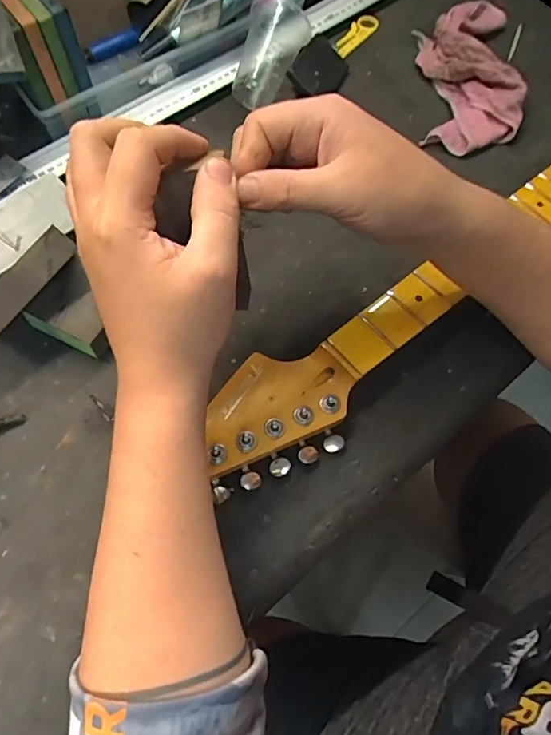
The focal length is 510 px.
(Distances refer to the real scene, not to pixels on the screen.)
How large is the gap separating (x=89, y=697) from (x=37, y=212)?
1.275 ft

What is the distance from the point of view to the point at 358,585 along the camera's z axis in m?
1.09

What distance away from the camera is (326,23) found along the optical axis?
2.117 ft

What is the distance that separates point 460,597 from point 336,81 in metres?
0.63

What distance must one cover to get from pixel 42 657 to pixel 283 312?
0.32m

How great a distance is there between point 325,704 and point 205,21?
0.72 m

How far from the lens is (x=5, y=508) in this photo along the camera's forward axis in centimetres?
38.0

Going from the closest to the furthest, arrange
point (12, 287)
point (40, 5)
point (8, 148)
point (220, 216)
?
point (220, 216), point (12, 287), point (40, 5), point (8, 148)

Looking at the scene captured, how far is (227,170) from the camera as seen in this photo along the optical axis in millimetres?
275

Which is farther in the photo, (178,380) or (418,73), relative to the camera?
(418,73)

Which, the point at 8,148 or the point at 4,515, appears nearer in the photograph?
the point at 4,515

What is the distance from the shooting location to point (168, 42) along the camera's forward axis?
0.51m

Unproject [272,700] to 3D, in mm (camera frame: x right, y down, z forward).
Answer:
(-3, 349, 535)

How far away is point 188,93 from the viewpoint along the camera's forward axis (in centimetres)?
54.2

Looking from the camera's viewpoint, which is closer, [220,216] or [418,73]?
[220,216]

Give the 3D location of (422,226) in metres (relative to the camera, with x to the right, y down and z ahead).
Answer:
(0.092, -0.088, 0.317)

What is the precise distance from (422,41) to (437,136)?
156 millimetres

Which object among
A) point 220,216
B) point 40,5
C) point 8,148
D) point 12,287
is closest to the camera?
point 220,216

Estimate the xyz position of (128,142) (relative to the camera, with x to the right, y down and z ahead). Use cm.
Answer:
(-7.3, -11.2, 25.0)

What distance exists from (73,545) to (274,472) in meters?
0.16

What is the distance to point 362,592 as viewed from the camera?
1090 millimetres

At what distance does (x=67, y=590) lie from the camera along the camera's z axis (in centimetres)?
36.1

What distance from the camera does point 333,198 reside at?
0.972 feet
